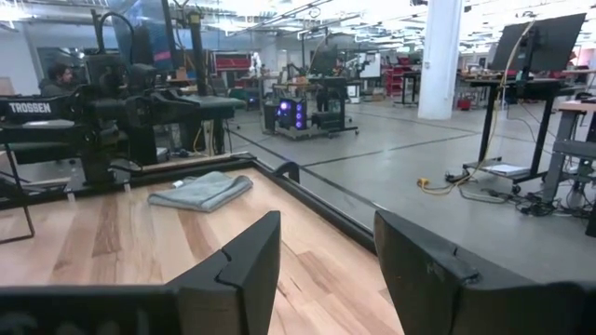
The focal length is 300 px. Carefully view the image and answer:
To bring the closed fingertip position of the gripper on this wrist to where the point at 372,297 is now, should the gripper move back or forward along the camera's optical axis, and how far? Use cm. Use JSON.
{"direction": "forward", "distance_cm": 24.0}

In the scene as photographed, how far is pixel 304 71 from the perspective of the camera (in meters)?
4.919

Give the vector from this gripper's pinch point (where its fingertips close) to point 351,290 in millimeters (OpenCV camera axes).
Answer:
(52, 128, 253)

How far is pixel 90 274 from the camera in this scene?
1.322 feet

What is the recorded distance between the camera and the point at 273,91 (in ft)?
17.228

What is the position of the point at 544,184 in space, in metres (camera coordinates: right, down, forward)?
(2.076, 0.133, 2.531)

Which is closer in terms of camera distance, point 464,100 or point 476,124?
point 476,124

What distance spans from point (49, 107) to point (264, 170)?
46.4 cm

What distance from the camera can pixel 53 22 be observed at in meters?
4.271

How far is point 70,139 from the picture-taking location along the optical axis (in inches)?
24.39

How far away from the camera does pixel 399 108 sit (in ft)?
21.122

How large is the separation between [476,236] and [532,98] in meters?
1.459

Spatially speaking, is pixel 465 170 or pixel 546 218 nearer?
pixel 546 218

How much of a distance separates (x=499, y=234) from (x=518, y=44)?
170.1 centimetres

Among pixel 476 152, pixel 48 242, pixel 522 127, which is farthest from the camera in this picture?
pixel 522 127

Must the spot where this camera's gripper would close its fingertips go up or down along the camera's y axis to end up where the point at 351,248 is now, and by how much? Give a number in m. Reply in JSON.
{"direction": "down", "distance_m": 0.100}

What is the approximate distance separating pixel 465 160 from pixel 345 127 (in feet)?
6.946

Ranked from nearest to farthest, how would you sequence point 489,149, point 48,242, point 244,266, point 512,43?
point 244,266 → point 48,242 → point 512,43 → point 489,149

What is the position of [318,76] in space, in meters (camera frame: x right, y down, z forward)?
(0.294, -1.452, 4.748)

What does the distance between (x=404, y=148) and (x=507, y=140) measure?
4.423 ft

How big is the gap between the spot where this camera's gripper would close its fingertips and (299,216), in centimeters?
44.5

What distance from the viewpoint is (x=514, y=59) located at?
102.65 inches

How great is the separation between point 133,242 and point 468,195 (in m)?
2.847

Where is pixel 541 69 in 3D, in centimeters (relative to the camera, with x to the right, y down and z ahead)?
(198.4, -81.7, 244.7)

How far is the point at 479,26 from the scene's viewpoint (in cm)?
512.6

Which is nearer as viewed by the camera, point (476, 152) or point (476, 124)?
point (476, 152)

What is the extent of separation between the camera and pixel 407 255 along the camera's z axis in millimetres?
80
